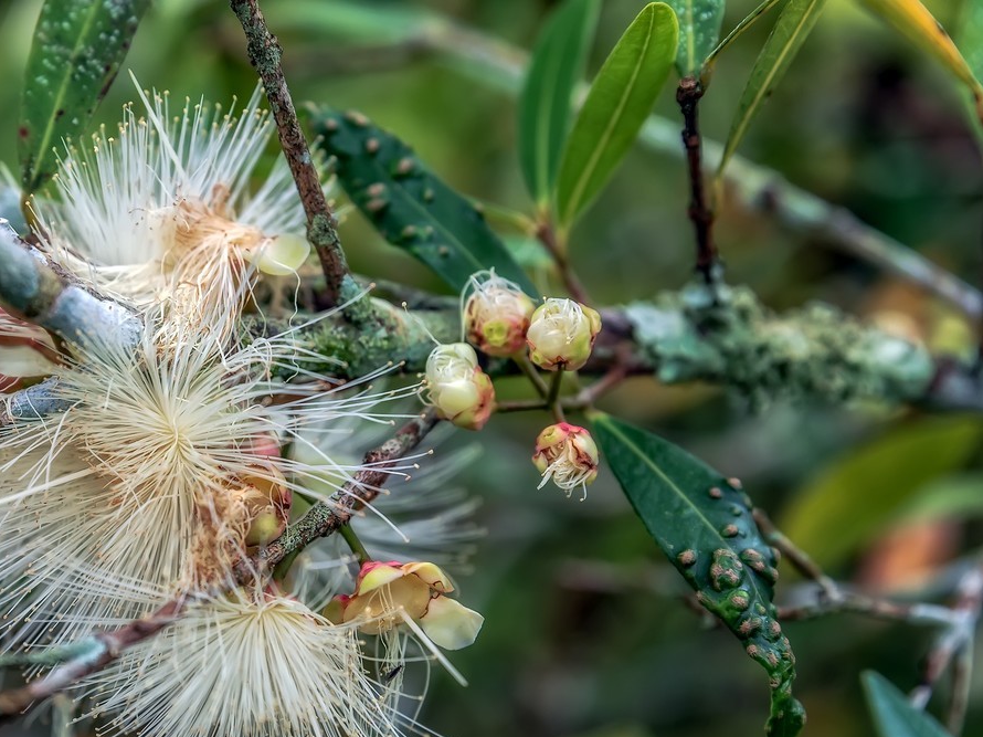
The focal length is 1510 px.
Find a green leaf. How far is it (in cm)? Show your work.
Location: (712, 558)
Edges: (609, 414), (802, 725)
Size in pixels = √((802 − 609)² + (725 − 414)²) = 366 px
Physical size ≈ 4.5 cm
Distance = focal length × physical size / size in pixels = 1510 × 4.5 / 366 = 18.6 cm
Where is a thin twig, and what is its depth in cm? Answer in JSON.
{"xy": [35, 690], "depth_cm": 15.0}
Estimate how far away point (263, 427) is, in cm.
18.4
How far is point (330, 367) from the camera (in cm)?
19.1
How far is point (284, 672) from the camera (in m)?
0.184
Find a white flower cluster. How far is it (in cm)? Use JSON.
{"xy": [185, 486], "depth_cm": 18.5}
